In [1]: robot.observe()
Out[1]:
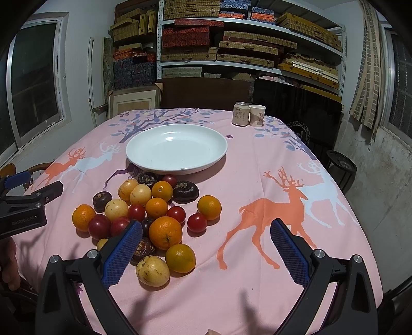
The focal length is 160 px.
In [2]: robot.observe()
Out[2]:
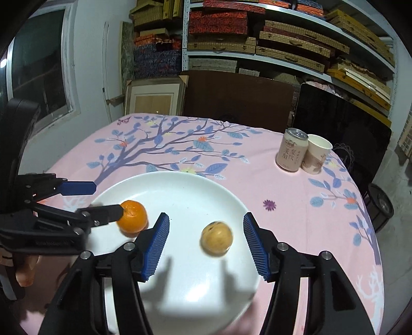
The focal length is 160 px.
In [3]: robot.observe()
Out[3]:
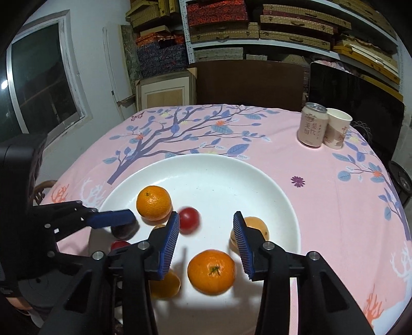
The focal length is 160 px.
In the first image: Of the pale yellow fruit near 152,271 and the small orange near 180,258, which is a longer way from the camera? small orange
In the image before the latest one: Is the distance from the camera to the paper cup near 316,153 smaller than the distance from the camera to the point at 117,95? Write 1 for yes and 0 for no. 1
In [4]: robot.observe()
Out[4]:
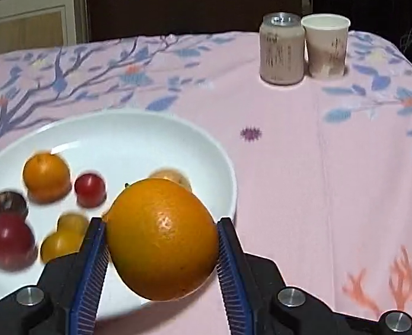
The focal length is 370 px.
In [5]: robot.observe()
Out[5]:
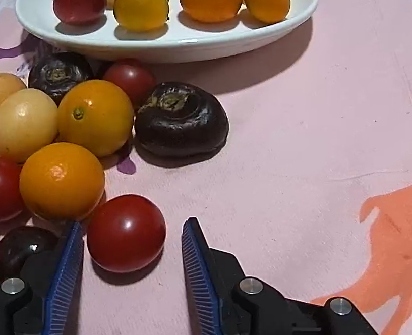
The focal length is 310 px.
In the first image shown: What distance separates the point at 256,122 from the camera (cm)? 59.7
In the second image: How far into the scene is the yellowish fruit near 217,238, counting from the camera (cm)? 17.0
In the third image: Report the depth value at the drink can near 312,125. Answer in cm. 26.7
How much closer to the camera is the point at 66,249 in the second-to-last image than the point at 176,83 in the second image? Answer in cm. 86.3
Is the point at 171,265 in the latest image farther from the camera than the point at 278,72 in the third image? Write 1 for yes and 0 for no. 0
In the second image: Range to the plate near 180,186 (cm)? 26.3
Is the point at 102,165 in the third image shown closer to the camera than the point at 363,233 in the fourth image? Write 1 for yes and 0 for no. 0
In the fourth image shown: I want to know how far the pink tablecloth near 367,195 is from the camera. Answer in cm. 31.9
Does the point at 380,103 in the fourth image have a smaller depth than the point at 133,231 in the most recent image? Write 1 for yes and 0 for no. 0
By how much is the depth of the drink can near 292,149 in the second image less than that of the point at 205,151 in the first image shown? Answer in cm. 10.1
